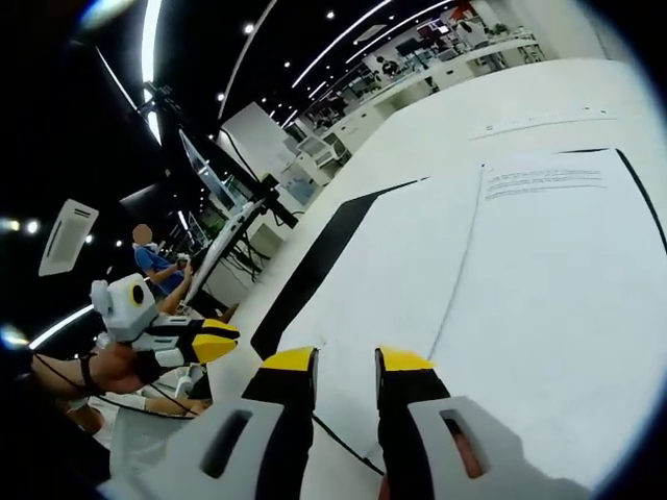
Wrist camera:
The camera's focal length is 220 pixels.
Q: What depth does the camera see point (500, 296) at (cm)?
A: 11.4 cm
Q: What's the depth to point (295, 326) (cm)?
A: 26.3 cm
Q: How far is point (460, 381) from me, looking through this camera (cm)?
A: 9.9 cm
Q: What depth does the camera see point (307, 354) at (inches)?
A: 3.5 in
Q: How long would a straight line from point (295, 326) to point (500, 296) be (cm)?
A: 22.9 cm
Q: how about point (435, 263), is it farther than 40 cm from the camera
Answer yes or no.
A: no
